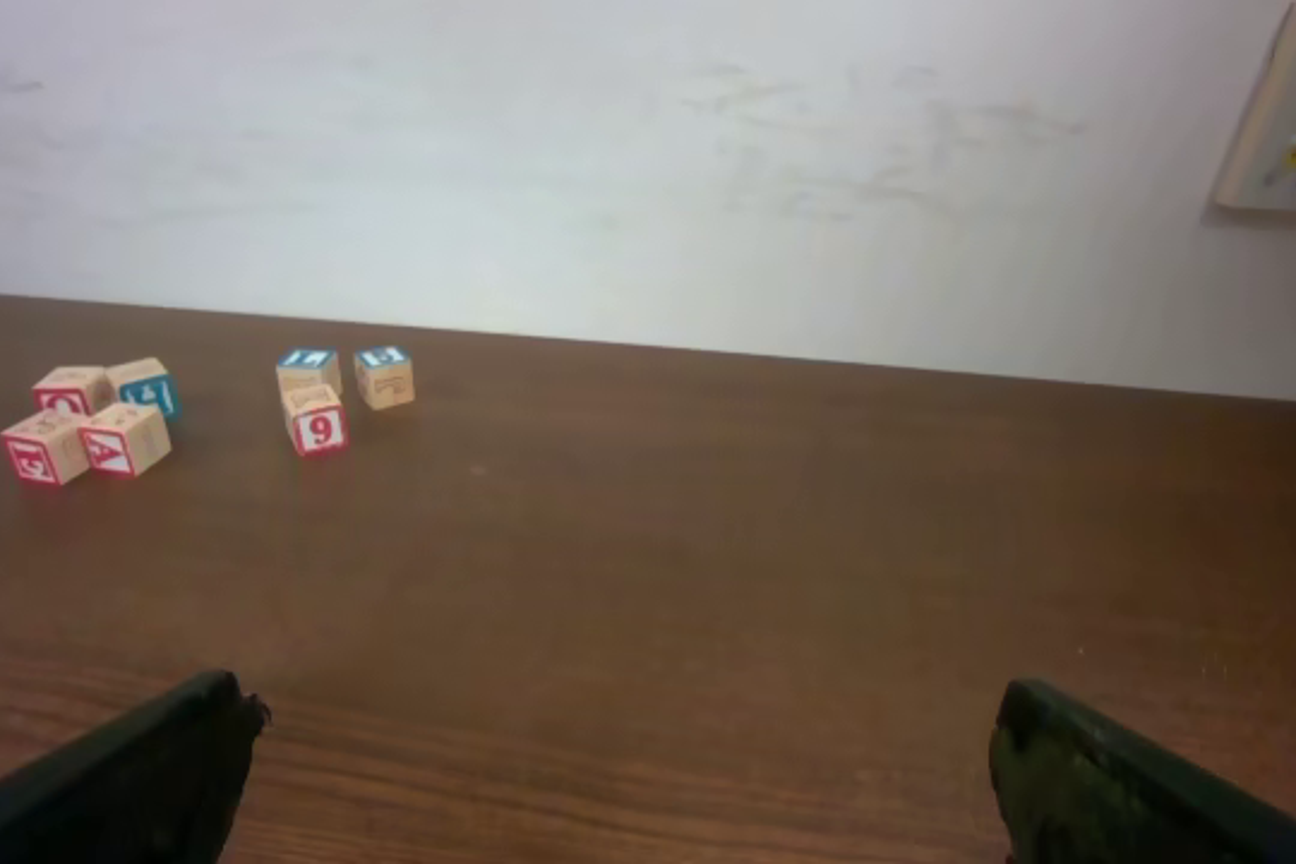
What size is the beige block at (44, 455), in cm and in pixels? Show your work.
Actual span ≈ 4.0 cm
Edges: (42, 411), (46, 483)
Span in the image = √((46 − 42)² + (483 − 411)²) = 72 px
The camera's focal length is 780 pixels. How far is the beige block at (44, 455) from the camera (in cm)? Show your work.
Depth = focal length × actual span / span in the image = 780 × 4.0 / 72 = 43.3 cm
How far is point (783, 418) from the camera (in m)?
0.528
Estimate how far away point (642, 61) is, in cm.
52.6
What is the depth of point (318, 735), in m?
0.291
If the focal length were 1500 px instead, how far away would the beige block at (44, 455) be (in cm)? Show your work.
Depth = focal length × actual span / span in the image = 1500 × 4.0 / 72 = 83.3 cm
